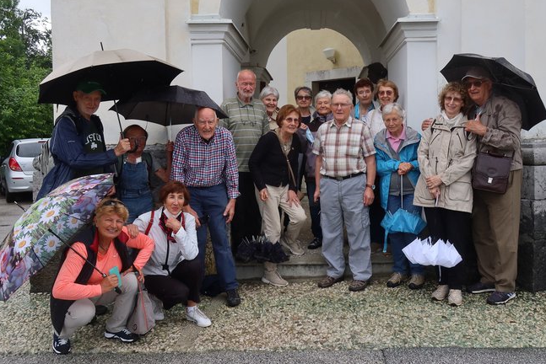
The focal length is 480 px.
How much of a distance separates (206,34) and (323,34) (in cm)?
934

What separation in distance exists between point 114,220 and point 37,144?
10.3 meters

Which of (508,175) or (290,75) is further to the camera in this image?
(290,75)

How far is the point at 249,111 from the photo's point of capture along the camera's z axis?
4.63m

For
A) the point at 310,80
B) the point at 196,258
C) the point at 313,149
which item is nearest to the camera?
the point at 196,258

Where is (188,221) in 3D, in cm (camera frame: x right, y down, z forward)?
(-65, 30, 374)

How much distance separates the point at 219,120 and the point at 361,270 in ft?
6.32

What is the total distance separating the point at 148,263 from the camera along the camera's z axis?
3.72 metres

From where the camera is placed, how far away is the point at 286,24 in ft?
29.5

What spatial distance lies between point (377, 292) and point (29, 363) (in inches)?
109

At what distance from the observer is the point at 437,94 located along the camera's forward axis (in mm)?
4808

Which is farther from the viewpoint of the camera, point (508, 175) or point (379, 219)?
point (379, 219)

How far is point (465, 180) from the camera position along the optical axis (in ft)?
12.9

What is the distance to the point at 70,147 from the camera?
139 inches

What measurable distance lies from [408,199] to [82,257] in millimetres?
2740

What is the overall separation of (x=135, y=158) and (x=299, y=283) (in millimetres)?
1906

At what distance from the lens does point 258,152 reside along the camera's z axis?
14.5ft

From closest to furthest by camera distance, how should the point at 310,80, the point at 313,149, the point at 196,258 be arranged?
the point at 196,258
the point at 313,149
the point at 310,80

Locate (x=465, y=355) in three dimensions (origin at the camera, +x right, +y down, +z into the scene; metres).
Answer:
(1.24, 1.12, 3.12)

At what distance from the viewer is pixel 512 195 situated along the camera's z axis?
393cm

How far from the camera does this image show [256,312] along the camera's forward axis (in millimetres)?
3948

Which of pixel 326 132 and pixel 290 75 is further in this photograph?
pixel 290 75

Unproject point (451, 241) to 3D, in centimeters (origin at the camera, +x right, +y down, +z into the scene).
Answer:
(149, 50, 403)
